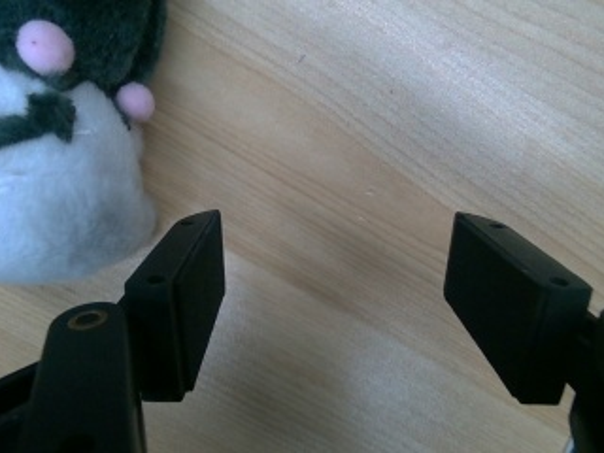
- Is the camera closer to the spot at pixel (x=467, y=138) than to the spot at pixel (x=44, y=119)?
A. No
B. Yes
- A
- Is the spot at pixel (x=395, y=151) at less than 6 cm from the camera?
A. Yes
B. No
- B
- In this picture, how far from the camera is the spot at pixel (x=153, y=144)?
A. 9 cm
B. 19 cm
C. 13 cm
- C
- Need depth of the spot at pixel (x=335, y=68) from the camera.
A. 13 cm
B. 6 cm
- A
- From where this photo was taken, how far away is the spot at pixel (x=295, y=361)?
A. 14 cm
B. 30 cm
- A
- how far apart the spot at pixel (x=548, y=238) and the spot at pixel (x=295, y=361)
A. 9 cm
B. 19 cm
- A
- How far back from the lens is the spot at pixel (x=548, y=238)?
A. 23 cm
B. 13 cm
- B
